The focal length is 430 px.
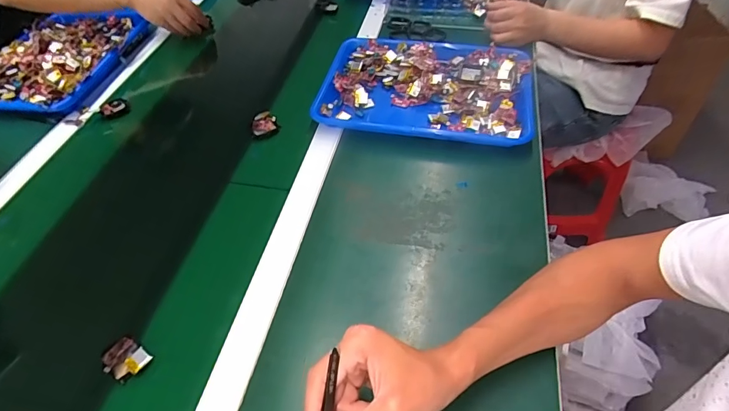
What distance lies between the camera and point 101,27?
877 millimetres

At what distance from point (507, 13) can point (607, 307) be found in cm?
55.6

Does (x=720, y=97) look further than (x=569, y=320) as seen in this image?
Yes

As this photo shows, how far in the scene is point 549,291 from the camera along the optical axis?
0.409 meters

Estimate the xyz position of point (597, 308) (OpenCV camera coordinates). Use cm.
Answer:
(22.6, 10.0, 41.6)

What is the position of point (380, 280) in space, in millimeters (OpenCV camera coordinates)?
(19, 87, 497)

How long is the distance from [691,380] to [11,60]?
1.641 meters

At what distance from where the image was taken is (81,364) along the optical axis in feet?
4.087

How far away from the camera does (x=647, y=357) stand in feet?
3.030

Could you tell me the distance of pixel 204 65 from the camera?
3.130 feet

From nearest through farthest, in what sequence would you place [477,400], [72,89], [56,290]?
[477,400], [72,89], [56,290]

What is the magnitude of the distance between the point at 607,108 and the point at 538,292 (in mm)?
702

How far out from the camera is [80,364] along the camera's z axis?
4.087ft

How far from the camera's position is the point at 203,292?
20.48 inches

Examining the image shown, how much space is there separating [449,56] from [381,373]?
23.62 inches

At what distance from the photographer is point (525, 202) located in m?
0.553

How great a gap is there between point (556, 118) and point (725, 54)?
69.8 cm

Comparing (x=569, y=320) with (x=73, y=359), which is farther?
(x=73, y=359)

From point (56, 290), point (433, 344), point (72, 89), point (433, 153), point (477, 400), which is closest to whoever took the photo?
point (477, 400)

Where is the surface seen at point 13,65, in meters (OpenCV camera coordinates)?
(-0.627, -0.250, 0.767)

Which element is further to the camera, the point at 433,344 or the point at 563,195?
the point at 563,195

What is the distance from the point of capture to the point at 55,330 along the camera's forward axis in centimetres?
118.7

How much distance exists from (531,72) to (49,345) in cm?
136.3
